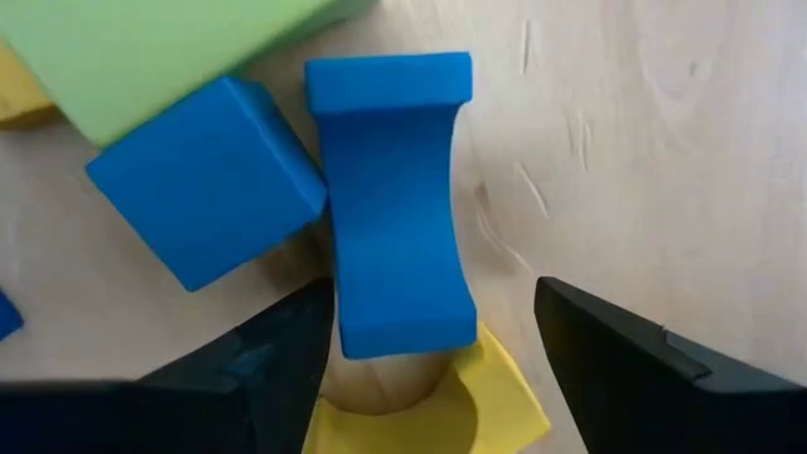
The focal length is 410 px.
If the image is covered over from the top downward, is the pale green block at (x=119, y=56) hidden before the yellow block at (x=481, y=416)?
yes

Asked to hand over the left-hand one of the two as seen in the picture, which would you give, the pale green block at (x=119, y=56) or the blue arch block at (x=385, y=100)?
the pale green block

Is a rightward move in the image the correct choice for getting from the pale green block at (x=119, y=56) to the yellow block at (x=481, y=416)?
yes

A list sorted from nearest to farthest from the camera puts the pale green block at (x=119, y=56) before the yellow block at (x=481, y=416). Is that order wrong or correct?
correct

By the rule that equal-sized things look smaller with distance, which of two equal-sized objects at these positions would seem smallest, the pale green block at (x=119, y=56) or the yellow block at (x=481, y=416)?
the yellow block

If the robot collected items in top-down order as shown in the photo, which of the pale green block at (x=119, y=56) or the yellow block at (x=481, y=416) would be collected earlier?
the pale green block

